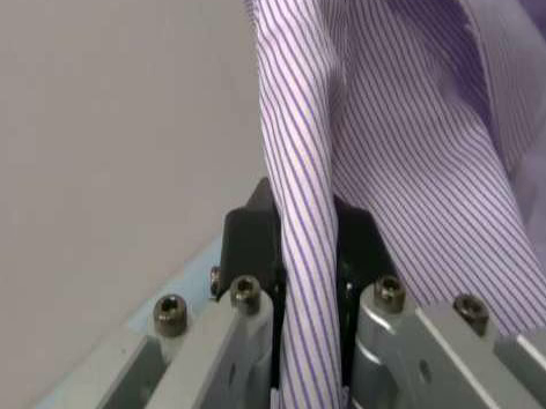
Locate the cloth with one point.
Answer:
[310, 275]

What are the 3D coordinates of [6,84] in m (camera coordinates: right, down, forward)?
(-0.351, -0.118, 0.473)

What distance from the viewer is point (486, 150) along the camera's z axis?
0.17m

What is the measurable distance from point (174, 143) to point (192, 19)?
6.03 inches

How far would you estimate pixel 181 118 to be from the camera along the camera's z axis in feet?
1.86

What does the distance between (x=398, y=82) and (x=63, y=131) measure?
0.47 metres

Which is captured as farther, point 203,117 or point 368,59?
point 203,117

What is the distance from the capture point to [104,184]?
517 millimetres

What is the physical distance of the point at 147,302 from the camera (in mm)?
534

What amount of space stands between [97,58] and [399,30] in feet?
1.56

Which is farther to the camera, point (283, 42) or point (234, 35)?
point (234, 35)

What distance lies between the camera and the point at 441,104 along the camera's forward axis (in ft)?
0.58

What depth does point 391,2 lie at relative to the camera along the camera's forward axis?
0.561ft

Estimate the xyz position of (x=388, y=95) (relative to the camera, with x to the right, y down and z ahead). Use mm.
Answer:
(54, -38, 178)

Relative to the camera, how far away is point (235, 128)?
0.60 m

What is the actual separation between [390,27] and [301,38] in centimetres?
5.9

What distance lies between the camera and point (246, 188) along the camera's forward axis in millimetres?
607
